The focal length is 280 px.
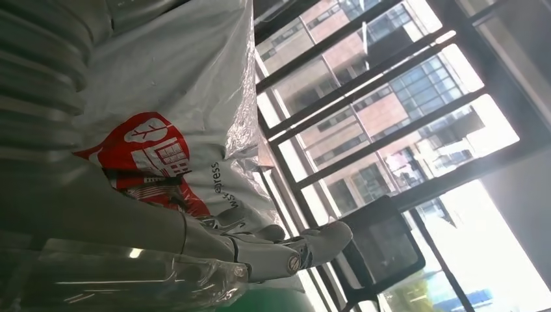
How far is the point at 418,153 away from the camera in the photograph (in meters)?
2.700

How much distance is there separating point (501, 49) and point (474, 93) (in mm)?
417

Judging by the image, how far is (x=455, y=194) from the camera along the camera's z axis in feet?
8.349

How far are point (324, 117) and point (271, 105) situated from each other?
687 mm

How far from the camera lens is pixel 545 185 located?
7.435ft

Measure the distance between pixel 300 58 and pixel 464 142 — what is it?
1.897 meters

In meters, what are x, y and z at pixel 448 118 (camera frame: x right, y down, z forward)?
(1.620, -0.384, 2.594)

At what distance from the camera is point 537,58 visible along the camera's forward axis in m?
2.307

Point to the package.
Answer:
[175, 97]

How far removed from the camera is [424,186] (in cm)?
263.8

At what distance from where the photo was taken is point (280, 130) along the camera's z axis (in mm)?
3339

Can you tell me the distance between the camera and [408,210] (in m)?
2.707

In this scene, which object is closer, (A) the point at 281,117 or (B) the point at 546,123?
(B) the point at 546,123

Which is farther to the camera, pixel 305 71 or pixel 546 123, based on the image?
pixel 305 71

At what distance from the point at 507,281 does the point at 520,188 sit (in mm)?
807

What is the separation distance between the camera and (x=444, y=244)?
2577 mm

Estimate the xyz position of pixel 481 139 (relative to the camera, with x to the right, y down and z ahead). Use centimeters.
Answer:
(184.2, -18.1, 247.1)
